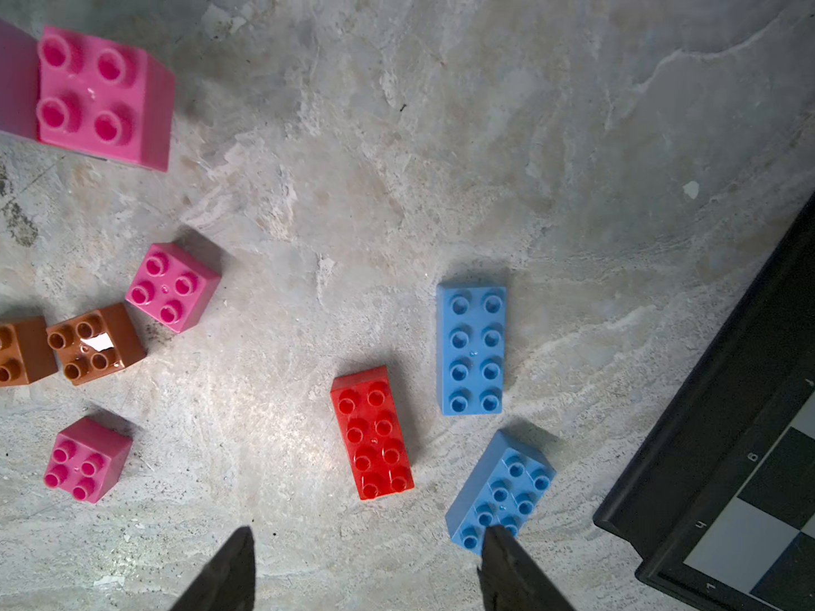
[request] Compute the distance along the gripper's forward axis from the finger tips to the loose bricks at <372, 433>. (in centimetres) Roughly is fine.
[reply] 10
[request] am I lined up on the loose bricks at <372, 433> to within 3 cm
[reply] No
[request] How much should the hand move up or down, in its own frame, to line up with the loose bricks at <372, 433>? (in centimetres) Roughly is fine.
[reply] down: 5
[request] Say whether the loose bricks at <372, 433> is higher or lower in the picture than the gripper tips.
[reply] Higher
